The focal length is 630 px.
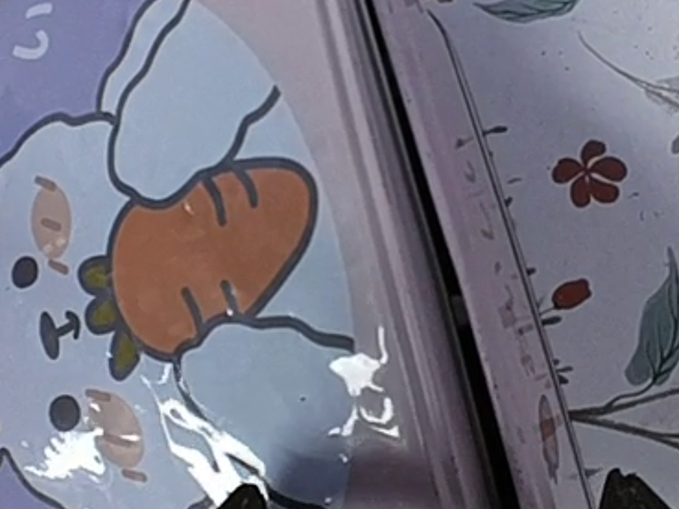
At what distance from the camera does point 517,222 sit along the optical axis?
148mm

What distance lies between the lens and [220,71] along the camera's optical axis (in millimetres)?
107

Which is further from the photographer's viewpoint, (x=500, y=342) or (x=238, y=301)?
(x=500, y=342)

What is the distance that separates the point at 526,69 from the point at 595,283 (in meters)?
0.057

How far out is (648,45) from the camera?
0.136 metres

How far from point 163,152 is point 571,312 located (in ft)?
0.318

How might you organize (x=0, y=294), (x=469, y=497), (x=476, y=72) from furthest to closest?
(x=476, y=72), (x=0, y=294), (x=469, y=497)

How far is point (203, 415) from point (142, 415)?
0.049 ft

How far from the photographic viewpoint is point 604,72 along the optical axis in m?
0.141

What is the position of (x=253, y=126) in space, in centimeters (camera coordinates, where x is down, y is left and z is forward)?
(-2.1, 1.5, 10.4)

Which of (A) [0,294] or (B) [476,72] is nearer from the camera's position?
(A) [0,294]

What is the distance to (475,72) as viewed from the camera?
155mm

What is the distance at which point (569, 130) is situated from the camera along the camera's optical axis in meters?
0.144

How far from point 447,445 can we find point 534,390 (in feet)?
0.204

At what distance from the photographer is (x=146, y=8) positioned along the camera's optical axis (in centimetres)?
11.6

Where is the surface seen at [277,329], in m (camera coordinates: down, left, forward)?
(0.012, 0.010, 0.101)

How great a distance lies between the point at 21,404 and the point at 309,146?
8.8cm

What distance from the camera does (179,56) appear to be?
111 mm

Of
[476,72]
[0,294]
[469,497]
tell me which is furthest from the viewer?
[476,72]

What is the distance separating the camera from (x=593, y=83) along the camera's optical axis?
0.465 feet

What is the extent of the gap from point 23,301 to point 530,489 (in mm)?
124

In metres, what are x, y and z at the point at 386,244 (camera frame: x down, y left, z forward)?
(-0.002, -0.007, 0.094)

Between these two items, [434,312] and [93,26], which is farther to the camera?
[93,26]
